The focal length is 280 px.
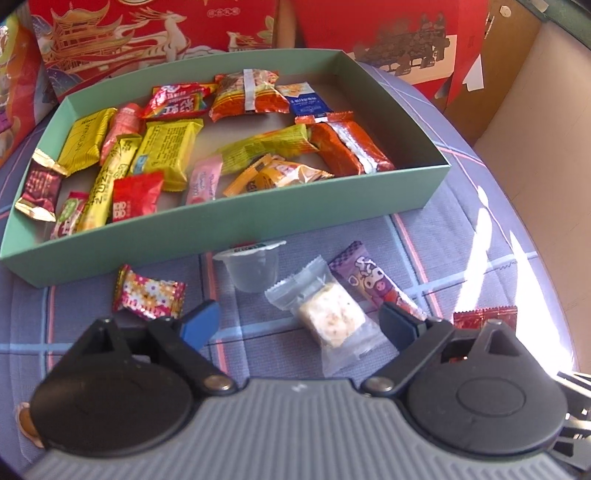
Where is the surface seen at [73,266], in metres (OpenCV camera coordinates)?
(-0.168, 0.022, 0.154)

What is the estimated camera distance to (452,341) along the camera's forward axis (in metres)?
0.080

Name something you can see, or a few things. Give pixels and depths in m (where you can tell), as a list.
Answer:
- green box (229, 225): 0.178 m
- clear-wrapped snack (327, 314)

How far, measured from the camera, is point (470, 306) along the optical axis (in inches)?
7.69

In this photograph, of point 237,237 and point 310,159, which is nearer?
point 237,237

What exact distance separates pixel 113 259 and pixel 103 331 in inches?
4.33

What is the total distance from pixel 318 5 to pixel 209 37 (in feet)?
0.682

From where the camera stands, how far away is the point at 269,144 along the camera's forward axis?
0.227 metres

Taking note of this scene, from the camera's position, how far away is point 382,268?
8.20 inches

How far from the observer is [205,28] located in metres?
0.247

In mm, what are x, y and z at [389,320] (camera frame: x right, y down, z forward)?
(43, 40, 121)

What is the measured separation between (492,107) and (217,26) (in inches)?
48.92

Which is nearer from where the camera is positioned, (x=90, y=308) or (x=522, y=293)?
(x=90, y=308)

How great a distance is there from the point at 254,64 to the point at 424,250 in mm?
292

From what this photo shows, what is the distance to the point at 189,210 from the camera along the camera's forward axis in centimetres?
15.2

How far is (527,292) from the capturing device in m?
0.209

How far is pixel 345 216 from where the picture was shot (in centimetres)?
21.6

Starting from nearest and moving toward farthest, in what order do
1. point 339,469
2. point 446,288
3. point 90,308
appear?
point 339,469 < point 90,308 < point 446,288
